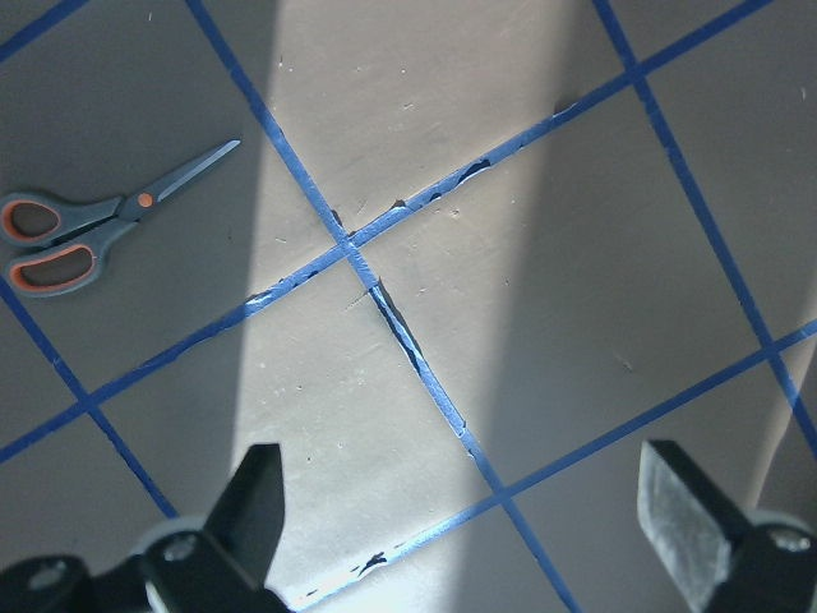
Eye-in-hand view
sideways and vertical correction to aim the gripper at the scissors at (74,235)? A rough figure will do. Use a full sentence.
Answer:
Getting the TCP in line with the scissors at (74,235) takes 0.26 meters left and 0.03 meters up.
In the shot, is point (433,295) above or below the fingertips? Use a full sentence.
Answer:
In the shot, point (433,295) is above the fingertips.
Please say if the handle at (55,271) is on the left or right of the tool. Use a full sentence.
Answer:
From the hand's current position, the handle at (55,271) is to the left.
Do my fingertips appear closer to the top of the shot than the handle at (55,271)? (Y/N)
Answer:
N.
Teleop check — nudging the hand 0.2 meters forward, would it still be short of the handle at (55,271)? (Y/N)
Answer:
Y.
